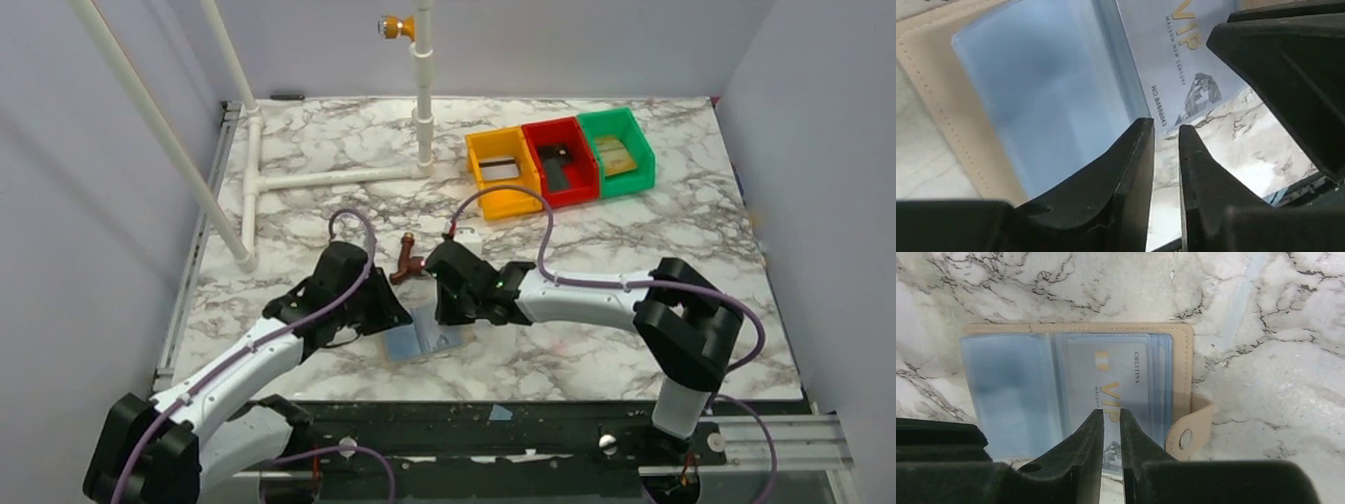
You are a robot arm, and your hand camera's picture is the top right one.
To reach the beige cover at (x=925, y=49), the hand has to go left.
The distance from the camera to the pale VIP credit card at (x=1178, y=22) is 21 cm.
